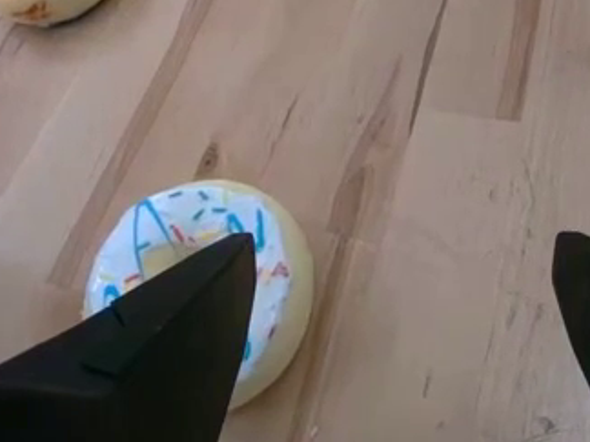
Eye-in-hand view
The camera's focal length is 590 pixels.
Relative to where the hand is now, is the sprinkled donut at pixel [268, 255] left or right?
left

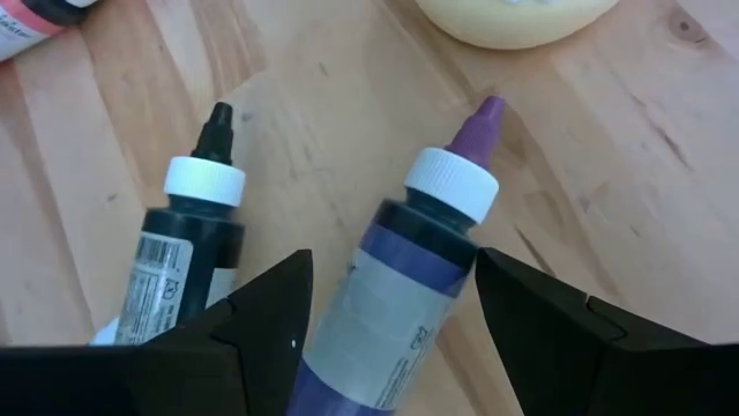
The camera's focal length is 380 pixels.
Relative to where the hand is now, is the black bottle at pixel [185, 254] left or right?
left

